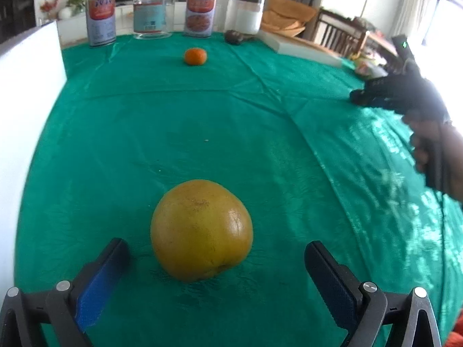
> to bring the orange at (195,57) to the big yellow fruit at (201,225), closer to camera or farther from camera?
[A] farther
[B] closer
B
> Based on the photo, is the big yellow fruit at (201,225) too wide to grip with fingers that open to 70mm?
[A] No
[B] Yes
A
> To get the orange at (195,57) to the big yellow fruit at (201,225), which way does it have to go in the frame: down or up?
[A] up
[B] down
B
